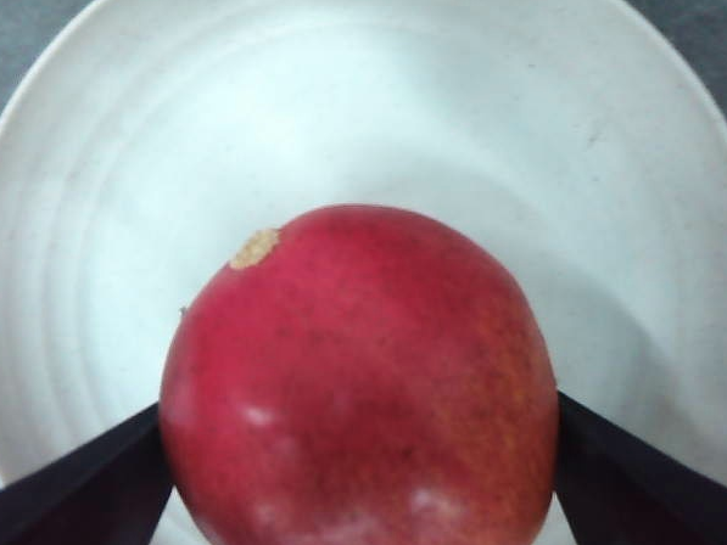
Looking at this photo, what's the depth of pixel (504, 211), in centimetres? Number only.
14.7

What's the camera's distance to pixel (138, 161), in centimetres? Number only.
14.9

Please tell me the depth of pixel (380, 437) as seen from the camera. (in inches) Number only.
3.0

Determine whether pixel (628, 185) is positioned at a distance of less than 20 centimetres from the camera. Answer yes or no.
yes

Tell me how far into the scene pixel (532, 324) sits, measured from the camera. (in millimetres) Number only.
95

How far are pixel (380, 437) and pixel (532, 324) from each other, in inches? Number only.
1.4

